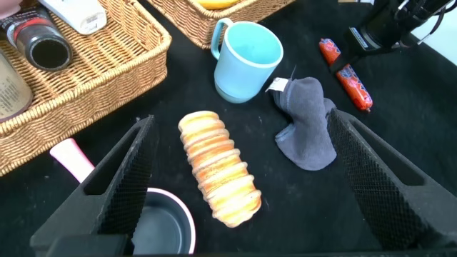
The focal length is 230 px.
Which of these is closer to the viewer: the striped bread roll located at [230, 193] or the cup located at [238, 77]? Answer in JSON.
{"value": "striped bread roll"}
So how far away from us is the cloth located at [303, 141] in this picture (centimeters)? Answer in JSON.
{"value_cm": 32.9}
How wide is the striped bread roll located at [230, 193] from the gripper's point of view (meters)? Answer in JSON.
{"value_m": 0.056}
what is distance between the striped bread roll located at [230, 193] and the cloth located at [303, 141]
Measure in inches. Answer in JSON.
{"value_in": 5.5}
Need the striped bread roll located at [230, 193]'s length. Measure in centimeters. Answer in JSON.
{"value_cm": 14.0}
